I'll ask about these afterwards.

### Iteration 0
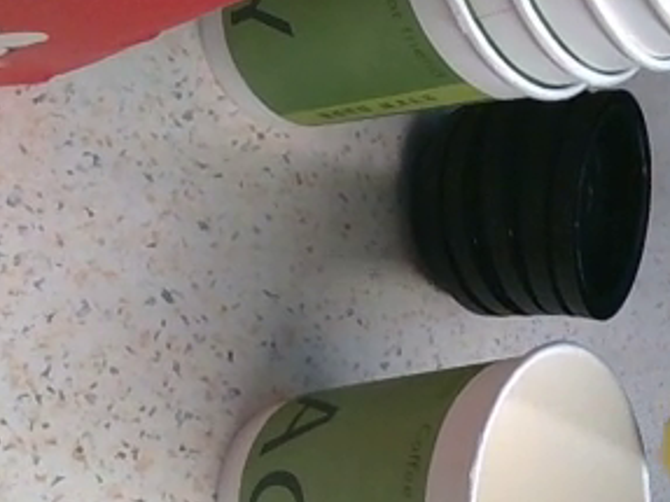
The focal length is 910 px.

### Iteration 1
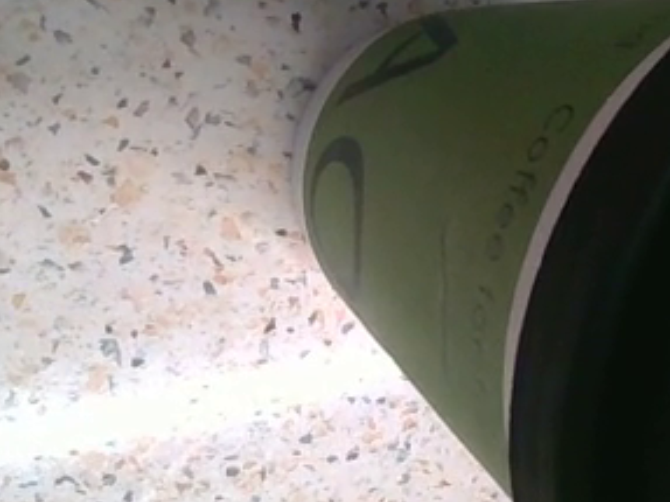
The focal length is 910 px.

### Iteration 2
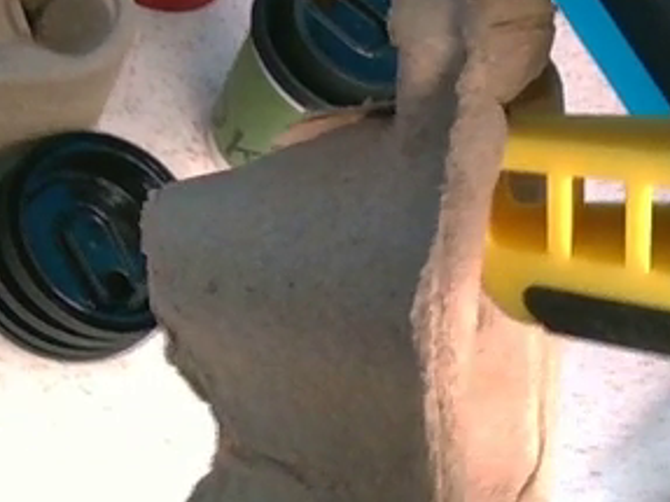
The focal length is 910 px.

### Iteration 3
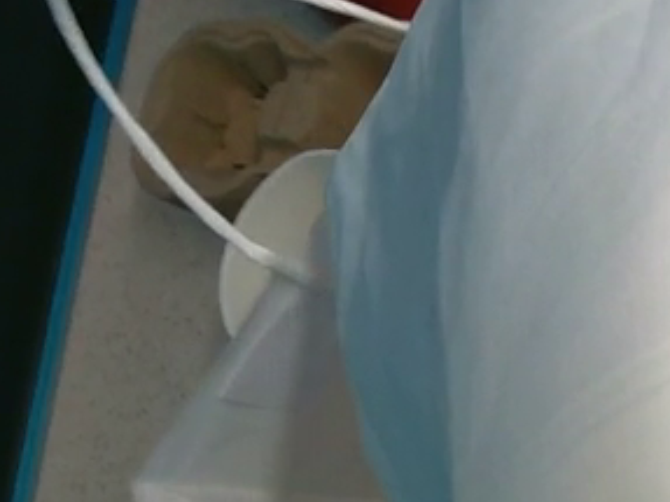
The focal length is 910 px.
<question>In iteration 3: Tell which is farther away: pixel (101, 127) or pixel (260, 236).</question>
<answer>pixel (101, 127)</answer>
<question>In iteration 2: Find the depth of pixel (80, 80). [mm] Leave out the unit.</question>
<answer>373</answer>
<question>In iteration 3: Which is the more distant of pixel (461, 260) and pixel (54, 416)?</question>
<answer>pixel (54, 416)</answer>
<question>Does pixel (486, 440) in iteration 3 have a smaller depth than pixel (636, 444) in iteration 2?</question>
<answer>Yes.</answer>
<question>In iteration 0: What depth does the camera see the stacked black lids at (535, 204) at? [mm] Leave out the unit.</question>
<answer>314</answer>
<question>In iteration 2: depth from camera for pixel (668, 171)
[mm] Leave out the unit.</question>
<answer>103</answer>
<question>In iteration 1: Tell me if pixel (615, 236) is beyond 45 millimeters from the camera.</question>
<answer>Yes.</answer>
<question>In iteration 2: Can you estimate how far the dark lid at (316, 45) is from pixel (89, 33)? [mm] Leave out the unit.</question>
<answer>92</answer>
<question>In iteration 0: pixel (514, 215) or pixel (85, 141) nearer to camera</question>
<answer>pixel (85, 141)</answer>
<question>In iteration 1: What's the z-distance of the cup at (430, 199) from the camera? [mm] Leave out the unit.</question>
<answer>111</answer>
